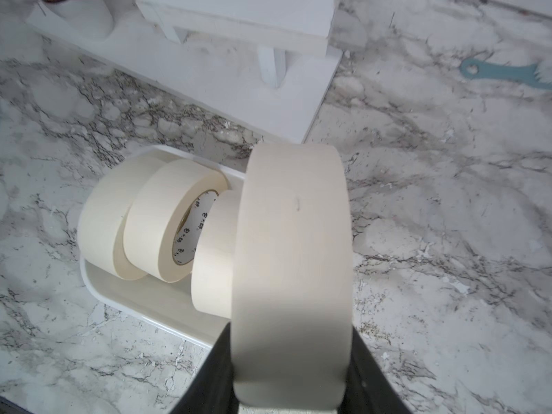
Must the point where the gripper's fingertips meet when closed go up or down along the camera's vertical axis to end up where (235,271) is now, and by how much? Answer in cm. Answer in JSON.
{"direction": "up", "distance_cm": 3.3}

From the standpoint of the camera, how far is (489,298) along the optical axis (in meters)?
0.27

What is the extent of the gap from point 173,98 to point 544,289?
0.54 meters

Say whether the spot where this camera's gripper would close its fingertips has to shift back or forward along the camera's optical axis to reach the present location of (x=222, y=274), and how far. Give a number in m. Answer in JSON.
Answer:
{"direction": "forward", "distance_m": 0.086}

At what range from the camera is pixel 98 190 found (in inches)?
7.68

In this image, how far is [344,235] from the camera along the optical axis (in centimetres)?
7.3

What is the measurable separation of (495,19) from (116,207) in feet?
1.81

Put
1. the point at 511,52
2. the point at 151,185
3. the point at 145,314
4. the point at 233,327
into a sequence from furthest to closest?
the point at 511,52, the point at 145,314, the point at 151,185, the point at 233,327

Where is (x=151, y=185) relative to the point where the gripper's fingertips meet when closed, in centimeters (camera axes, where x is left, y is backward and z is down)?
(11.3, -10.4, -6.7)

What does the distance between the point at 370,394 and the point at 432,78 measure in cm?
39.5

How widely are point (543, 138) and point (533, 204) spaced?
8.9cm

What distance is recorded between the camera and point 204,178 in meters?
0.22

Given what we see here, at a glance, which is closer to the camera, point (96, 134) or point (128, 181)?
point (128, 181)

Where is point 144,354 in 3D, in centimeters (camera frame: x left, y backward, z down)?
(15.9, -28.5, 16.6)

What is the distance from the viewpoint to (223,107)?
31.7 cm

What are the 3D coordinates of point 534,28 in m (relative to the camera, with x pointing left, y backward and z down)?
(-0.385, -0.333, -0.249)

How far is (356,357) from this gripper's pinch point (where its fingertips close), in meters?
0.03

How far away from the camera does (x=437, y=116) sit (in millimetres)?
316

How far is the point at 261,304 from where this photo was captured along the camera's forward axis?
0.224ft

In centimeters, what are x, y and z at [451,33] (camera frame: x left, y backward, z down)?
(-26.3, -33.7, -24.2)

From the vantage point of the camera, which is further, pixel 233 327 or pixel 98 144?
pixel 98 144

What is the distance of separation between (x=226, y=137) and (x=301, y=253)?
0.29 m

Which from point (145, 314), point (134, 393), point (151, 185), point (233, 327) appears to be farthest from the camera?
point (134, 393)

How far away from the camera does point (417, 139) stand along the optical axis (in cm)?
31.1

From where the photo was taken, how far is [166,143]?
328 mm

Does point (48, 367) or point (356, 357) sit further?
point (48, 367)

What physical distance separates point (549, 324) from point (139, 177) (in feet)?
1.54
